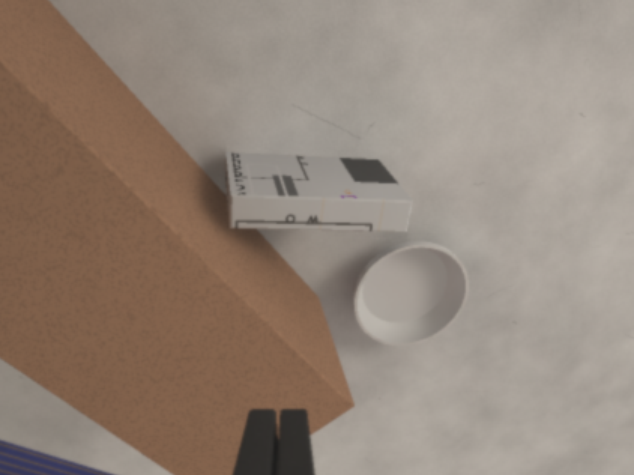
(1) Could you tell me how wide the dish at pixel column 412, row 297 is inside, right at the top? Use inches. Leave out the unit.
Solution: 2.3
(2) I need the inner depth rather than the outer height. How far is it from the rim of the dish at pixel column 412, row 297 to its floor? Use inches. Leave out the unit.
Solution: 0.5
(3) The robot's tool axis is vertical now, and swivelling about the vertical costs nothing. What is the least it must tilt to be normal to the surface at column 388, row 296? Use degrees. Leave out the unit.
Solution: 0
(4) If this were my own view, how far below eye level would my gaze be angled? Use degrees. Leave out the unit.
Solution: 62
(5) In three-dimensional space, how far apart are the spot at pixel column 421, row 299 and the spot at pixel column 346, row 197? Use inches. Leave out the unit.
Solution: 4.4
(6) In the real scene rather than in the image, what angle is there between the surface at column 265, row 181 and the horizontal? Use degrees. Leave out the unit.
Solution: 90
